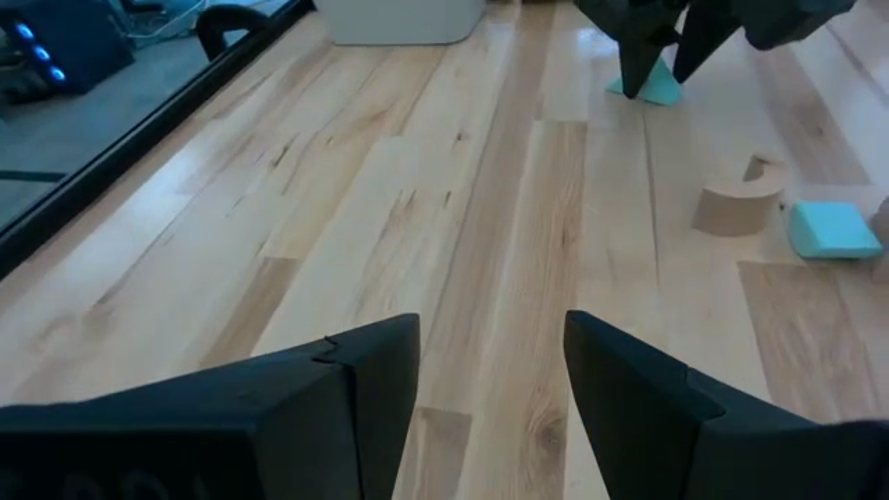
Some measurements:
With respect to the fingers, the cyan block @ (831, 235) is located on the right.
